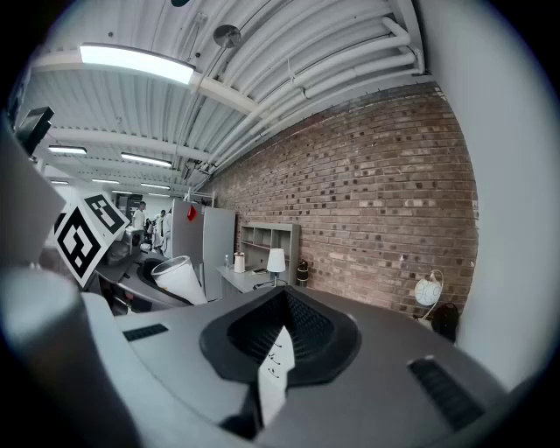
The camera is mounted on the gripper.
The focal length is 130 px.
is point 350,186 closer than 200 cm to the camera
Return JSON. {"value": true}
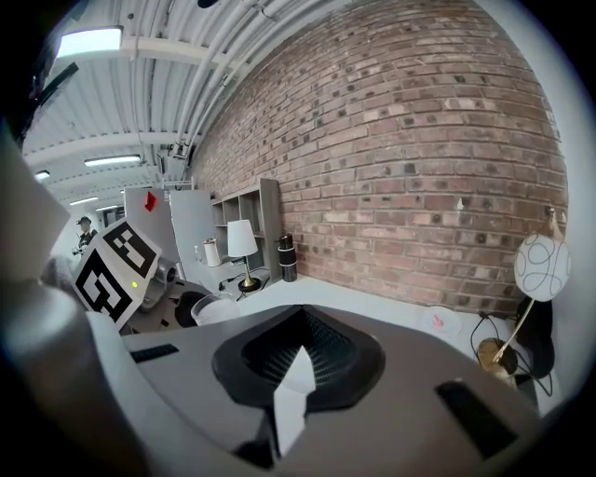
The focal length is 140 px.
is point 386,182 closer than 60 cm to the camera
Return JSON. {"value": true}
